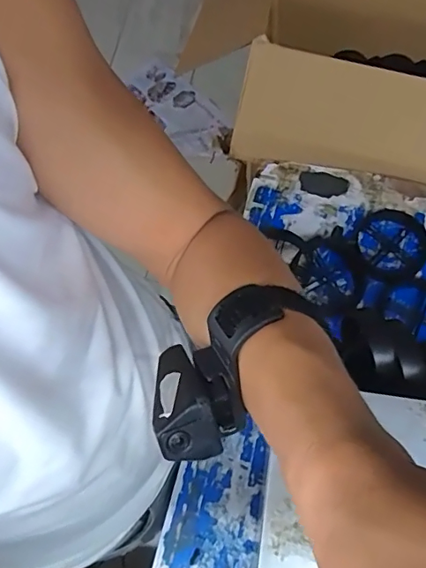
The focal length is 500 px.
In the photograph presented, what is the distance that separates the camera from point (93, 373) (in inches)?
12.55

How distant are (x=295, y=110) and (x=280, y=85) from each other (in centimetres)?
4.6

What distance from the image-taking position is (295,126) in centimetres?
82.4

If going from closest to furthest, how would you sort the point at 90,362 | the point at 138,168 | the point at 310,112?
the point at 138,168, the point at 90,362, the point at 310,112

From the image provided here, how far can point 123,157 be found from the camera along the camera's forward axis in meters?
0.262

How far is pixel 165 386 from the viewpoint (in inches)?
9.93

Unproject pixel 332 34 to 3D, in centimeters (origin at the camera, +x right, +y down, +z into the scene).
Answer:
(27.9, -57.8, 114.9)

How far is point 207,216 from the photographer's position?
1.008ft

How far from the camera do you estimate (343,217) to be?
2.307ft

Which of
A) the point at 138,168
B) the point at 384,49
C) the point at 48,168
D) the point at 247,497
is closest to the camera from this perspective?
the point at 48,168

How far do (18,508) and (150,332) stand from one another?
0.155 metres

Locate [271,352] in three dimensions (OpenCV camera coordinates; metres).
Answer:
(0.025, 0.030, 0.213)

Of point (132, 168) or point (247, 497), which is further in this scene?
point (247, 497)

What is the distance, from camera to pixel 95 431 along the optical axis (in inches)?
12.72

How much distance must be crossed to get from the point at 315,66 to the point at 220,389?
0.685 m

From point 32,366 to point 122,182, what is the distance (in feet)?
0.356

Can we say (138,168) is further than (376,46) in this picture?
No

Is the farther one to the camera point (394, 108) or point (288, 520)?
point (394, 108)

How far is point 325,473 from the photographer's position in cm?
15.2

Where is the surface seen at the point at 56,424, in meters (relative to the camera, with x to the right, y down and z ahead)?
(-0.092, 0.082, 0.292)

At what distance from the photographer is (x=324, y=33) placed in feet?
3.789

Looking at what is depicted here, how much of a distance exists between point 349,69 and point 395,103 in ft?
0.290

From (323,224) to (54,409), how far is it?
1.682 ft
